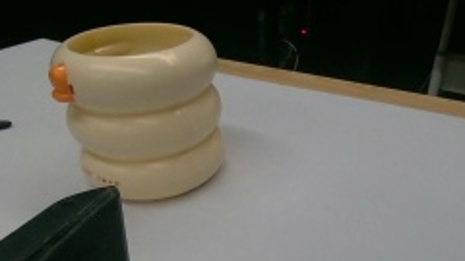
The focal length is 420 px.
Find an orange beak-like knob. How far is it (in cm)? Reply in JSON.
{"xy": [59, 74], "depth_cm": 23.6}
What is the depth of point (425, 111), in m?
0.412
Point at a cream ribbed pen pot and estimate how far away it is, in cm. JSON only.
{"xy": [132, 70], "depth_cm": 23.2}
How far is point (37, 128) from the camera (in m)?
0.378
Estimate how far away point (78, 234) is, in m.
0.071
